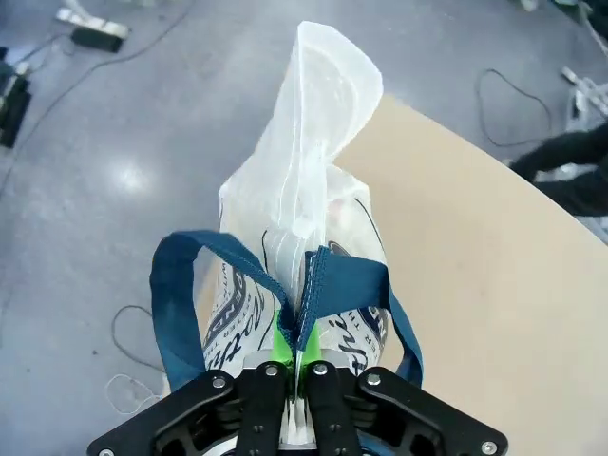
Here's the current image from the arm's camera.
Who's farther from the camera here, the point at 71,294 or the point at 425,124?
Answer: the point at 71,294
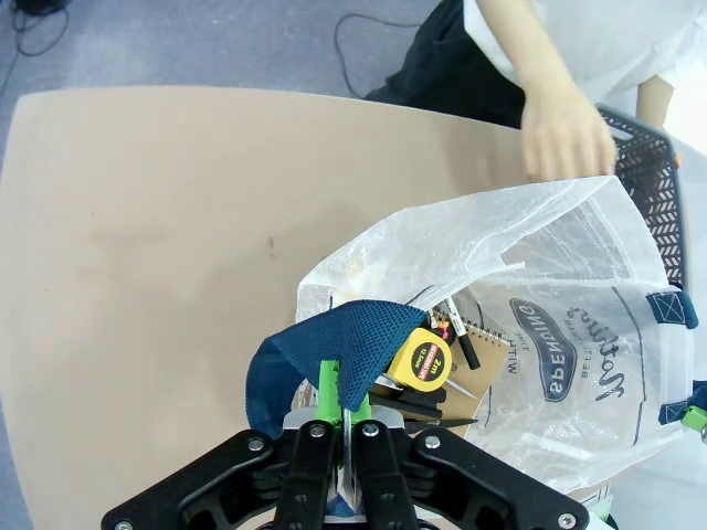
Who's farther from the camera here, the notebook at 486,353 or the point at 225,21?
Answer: the point at 225,21
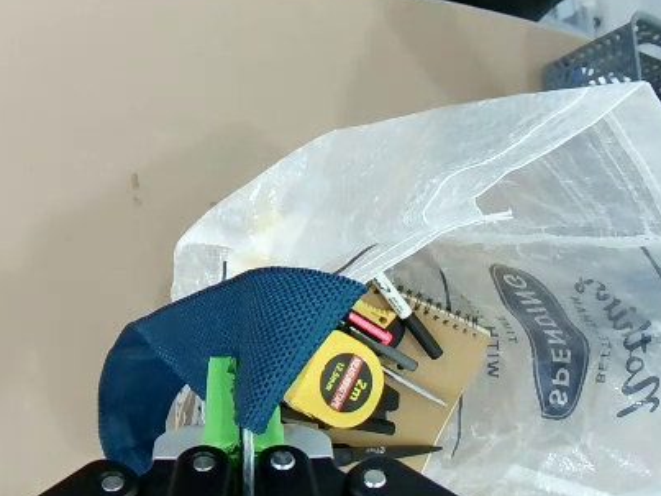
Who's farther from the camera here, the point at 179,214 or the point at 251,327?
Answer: the point at 179,214
